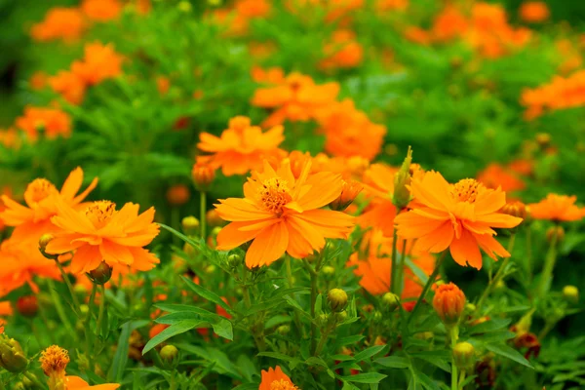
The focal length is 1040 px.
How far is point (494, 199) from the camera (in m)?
0.43
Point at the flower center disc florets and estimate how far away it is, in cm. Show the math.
Pixel: (275, 195)
Endpoints: (273, 177), (277, 214)
Size in pixels = √((277 - 273)² + (214 - 177)²) = 37 px
Actual size ≈ 1.5 cm
Distance from the camera = focal length · actual size / size in pixels = 1040 · 1.5 / 37 = 42.2 cm
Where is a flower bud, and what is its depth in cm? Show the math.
Pixel: (403, 182)
Endpoints: (399, 209), (409, 146)
Size in pixels = √((409 - 399)² + (209 - 146)²) = 64 px
Actual size ≈ 2.7 cm
Distance from the camera = focal length · actual size / size in pixels = 1040 · 2.7 / 64 = 43.9 cm
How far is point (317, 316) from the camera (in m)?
0.41
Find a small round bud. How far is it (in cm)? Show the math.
Pixel: (448, 303)
Endpoints: (448, 284), (450, 325)
Size in pixels = √((450 - 448)² + (325 - 284)²) = 41 px
Actual size ≈ 1.7 cm
Distance from the camera = focal length · actual size / size in pixels = 1040 · 1.7 / 41 = 43.1 cm
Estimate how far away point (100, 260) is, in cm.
41.7
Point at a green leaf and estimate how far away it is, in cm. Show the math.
Pixel: (172, 332)
Endpoints: (142, 349), (205, 321)
Size in pixels = √((205 - 142)² + (349 - 321)²) = 69 px
Actual size ≈ 2.7 cm
Distance from the camera = focal length · actual size / size in pixels = 1040 · 2.7 / 69 = 40.7 cm
